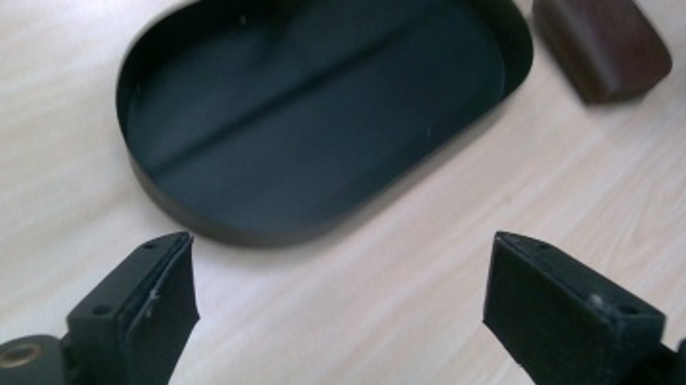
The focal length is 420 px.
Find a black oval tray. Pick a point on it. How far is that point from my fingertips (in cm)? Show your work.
Where the fingertips would meet: at (334, 257), depth ~ 11.4 cm
Black oval tray: at (292, 98), depth ~ 26.3 cm
Ahead = object depth - fingertip depth = 26.3 - 11.4 = 14.9 cm
Right of the fingertips ~ -1.4 cm
Down from the fingertips ~ -9.1 cm
Distance = sqrt(ahead**2 + right**2 + down**2) = sqrt(14.9**2 + (-1.4)**2 + (-9.1)**2) = 17.5 cm
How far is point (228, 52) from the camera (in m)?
0.27
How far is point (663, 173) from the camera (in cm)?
31.6
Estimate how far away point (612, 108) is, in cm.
33.0
